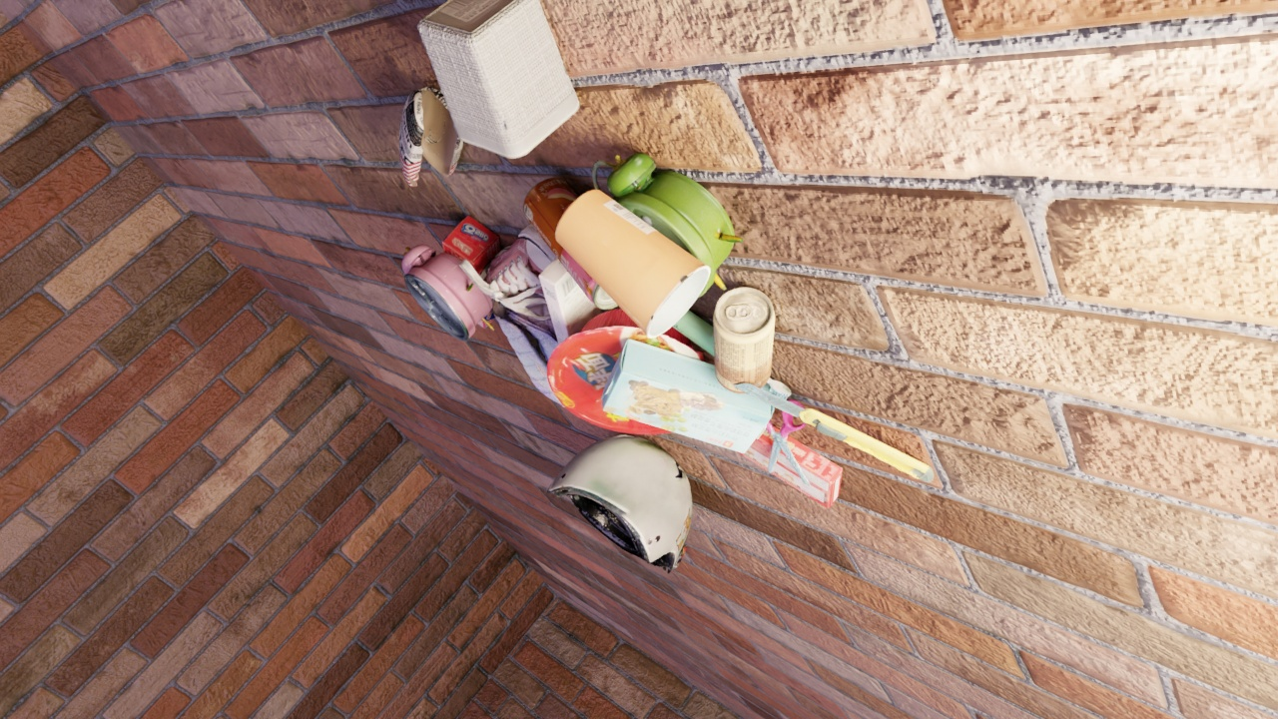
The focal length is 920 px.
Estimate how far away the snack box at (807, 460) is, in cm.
109.7
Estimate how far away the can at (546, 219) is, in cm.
92.7
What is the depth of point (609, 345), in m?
1.022
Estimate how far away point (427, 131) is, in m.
1.004
